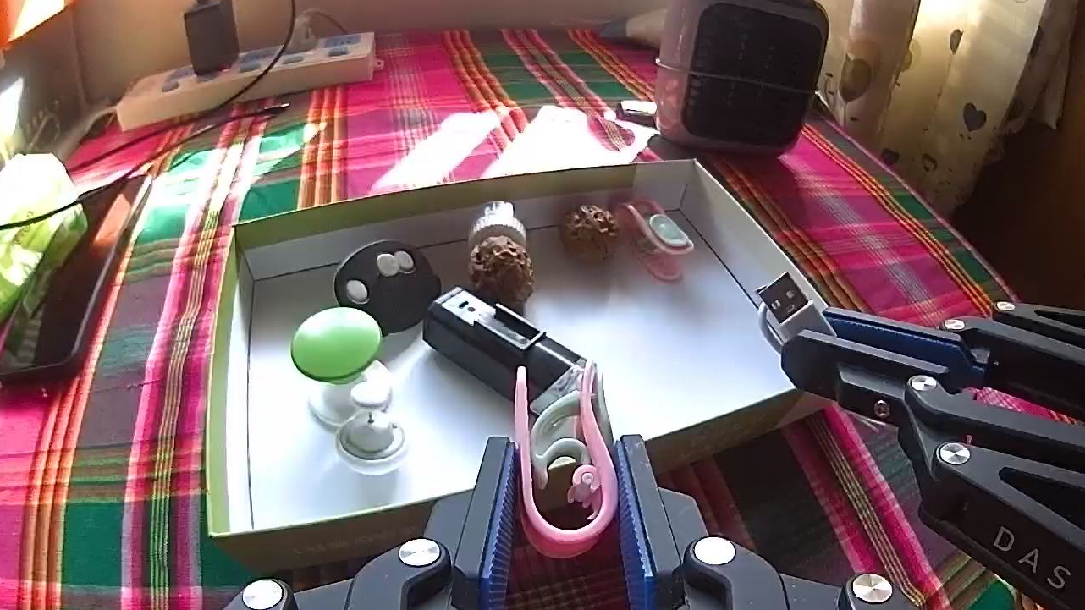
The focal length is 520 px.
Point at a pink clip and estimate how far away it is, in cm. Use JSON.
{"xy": [655, 234], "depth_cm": 24.6}
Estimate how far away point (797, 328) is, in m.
0.150
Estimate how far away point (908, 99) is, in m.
0.675
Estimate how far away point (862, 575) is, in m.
0.066
